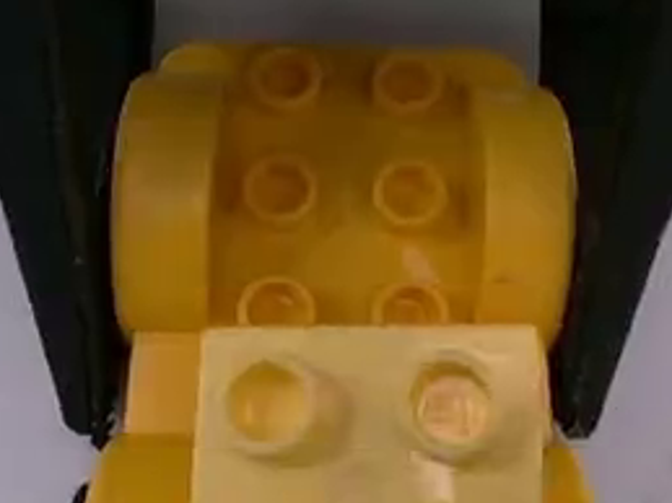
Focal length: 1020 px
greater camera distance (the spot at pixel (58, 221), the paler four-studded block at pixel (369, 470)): spot at pixel (58, 221)
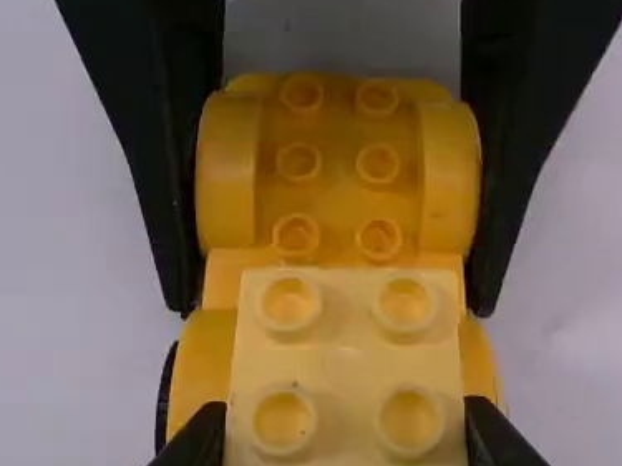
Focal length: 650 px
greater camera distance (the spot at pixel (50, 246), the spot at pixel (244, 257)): spot at pixel (50, 246)
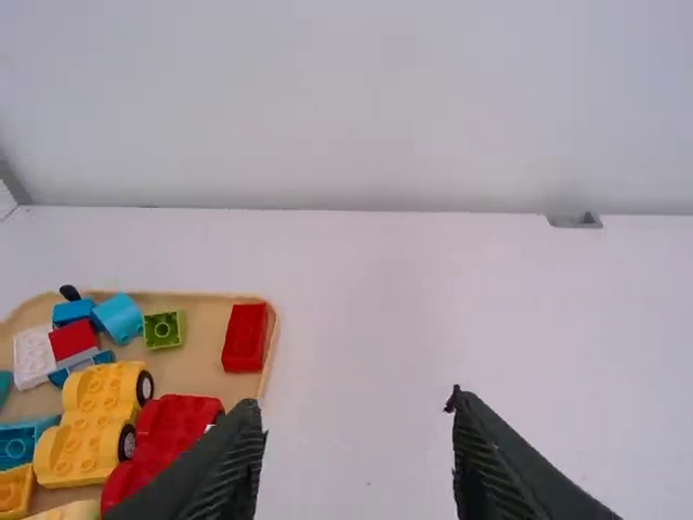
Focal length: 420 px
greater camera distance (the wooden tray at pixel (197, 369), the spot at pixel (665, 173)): spot at pixel (665, 173)
